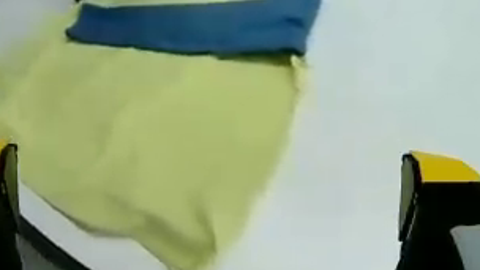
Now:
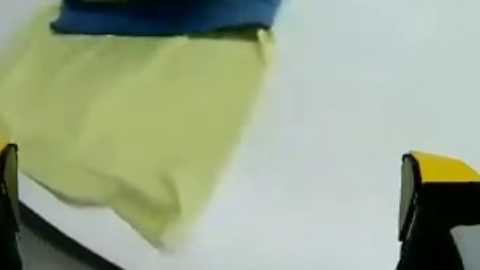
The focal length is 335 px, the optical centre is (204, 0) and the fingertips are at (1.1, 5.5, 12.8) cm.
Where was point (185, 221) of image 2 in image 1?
[219, 258]
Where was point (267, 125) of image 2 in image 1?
[302, 157]
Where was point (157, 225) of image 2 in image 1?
[189, 263]
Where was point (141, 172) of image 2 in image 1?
[170, 204]
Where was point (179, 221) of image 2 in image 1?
[212, 259]
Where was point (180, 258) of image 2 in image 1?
out of view
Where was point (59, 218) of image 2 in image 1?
[79, 249]
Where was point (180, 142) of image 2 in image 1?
[212, 173]
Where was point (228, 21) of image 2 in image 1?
[258, 43]
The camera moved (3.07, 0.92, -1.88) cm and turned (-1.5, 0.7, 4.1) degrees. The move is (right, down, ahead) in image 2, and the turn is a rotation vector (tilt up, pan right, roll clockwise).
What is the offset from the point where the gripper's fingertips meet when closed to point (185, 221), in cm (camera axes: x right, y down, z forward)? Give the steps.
Match in image 1: (219, 258)
Lens distortion: too large to triangulate
Depth ~ 18.9 cm
Right of the camera ~ -1.3 cm
Down from the camera ~ 14.9 cm
From the fingertips = (right, down, depth) - fingertips = (-1.3, 14.9, 18.9) - (1.1, 5.5, 12.8) = (-2.4, 9.4, 6.1) cm
Between the fingers? no
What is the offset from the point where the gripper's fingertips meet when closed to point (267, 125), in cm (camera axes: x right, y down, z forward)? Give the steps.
Match in image 1: (302, 157)
Lens distortion: too large to triangulate
Depth ~ 25.5 cm
Right of the camera ~ 5.1 cm
Down from the camera ~ 10.2 cm
From the fingertips = (right, down, depth) - fingertips = (5.1, 10.2, 25.5) - (1.1, 5.5, 12.8) = (4.0, 4.7, 12.7) cm
Between the fingers? no
